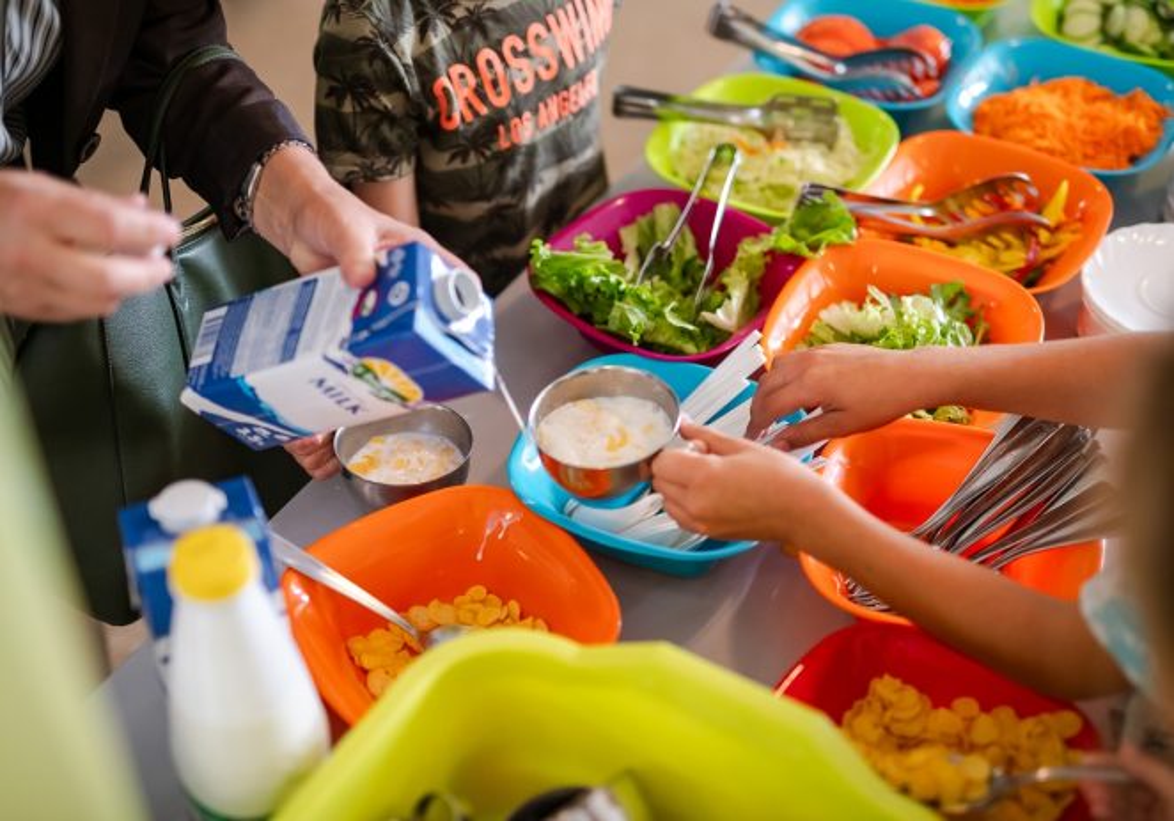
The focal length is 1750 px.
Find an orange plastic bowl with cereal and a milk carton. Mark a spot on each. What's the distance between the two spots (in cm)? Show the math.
Orange plastic bowl with cereal: pixel (442, 571), depth ≈ 126.5 cm
Milk carton: pixel (341, 350), depth ≈ 110.1 cm
Offset across the image ≈ 16.3 cm
Depth offset = 126.5 − 110.1 = 16.4 cm
Total distance = √(offset across the image² + depth offset²) = √(16.3² + 16.4²) = 23.1 cm
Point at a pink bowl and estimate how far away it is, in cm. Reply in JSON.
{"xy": [697, 224], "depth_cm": 161.4}
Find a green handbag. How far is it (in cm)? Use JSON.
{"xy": [139, 387], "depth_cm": 142.2}
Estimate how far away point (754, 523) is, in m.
1.158
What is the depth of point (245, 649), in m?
0.928
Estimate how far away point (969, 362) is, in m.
1.263
